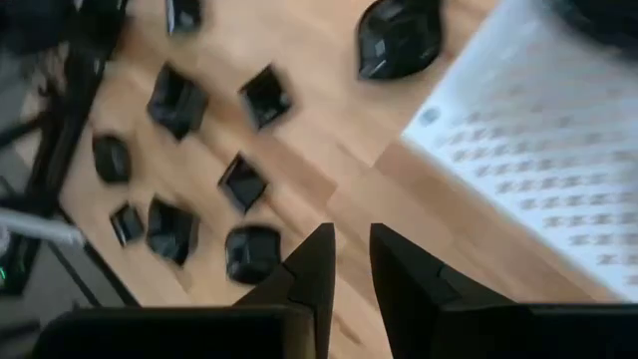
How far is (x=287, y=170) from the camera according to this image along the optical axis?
416 millimetres

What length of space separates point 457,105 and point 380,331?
291mm

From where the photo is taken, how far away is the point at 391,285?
0.082 metres

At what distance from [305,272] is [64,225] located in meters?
0.747

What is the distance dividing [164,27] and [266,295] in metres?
0.546

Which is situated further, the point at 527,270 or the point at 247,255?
the point at 247,255

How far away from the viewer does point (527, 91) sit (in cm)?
18.3

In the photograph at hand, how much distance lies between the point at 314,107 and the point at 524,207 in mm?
266

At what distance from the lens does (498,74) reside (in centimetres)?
18.9

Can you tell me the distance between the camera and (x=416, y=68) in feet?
1.078

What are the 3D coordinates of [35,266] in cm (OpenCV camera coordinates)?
(-64.1, 19.2, 70.6)

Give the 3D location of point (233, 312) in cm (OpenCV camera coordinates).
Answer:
(-1.0, 1.4, 3.5)

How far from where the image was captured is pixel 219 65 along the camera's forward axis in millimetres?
448

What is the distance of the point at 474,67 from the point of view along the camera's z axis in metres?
0.194

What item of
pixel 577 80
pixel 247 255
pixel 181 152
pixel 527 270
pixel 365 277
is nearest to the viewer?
pixel 577 80

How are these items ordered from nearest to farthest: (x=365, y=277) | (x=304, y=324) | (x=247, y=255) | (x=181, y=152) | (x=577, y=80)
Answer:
(x=304, y=324), (x=577, y=80), (x=365, y=277), (x=247, y=255), (x=181, y=152)

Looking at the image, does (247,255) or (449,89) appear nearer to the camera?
(449,89)

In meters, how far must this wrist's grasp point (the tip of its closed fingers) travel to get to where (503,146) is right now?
0.130

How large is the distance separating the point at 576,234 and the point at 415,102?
0.207m

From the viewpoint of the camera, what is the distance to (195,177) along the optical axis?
0.483m

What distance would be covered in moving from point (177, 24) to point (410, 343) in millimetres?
518

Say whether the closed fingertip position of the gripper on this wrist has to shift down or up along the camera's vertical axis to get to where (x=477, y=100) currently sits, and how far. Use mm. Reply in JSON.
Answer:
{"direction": "up", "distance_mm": 66}

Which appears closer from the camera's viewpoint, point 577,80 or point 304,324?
point 304,324

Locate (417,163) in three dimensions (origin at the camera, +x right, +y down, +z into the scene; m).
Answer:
(0.098, -0.018, 0.350)

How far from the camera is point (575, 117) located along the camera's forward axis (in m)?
0.175

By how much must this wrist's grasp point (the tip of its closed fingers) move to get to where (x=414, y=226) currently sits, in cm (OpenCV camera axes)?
(8.6, 3.4, 24.7)

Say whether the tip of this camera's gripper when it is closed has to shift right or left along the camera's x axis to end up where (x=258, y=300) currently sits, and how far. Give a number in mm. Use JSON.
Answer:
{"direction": "left", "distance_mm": 23}
